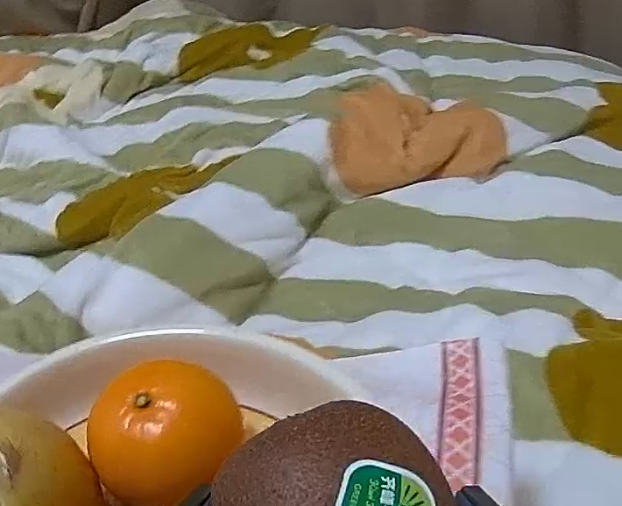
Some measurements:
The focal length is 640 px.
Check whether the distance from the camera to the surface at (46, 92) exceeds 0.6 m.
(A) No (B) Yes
(B) Yes
